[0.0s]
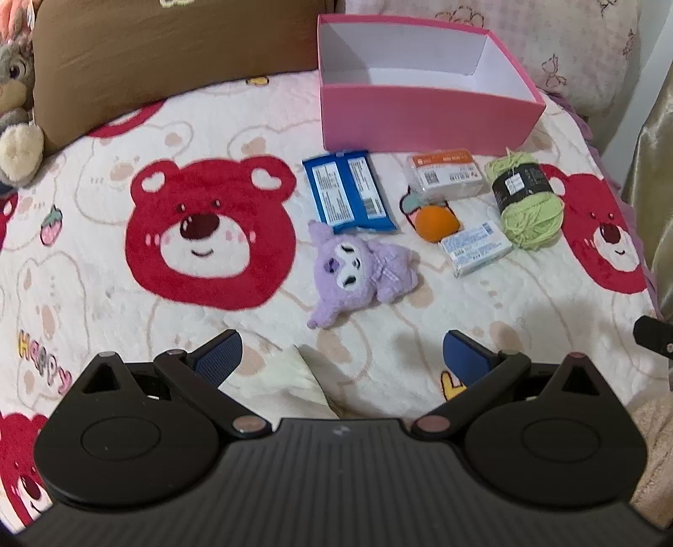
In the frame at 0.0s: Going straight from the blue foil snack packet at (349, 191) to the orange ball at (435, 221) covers ten centimetres.
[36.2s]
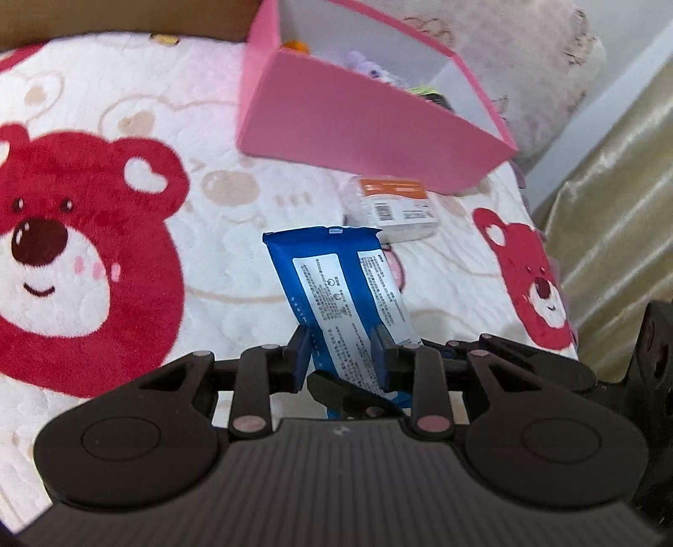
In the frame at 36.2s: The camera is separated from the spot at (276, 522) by four centimetres.
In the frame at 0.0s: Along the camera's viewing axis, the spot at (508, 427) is five centimetres out.
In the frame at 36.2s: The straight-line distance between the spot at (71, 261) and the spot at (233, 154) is sixteen centimetres.
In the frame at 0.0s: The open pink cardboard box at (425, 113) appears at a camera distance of thirty-two centimetres.
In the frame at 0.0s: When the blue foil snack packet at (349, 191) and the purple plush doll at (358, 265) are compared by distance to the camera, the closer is the purple plush doll.
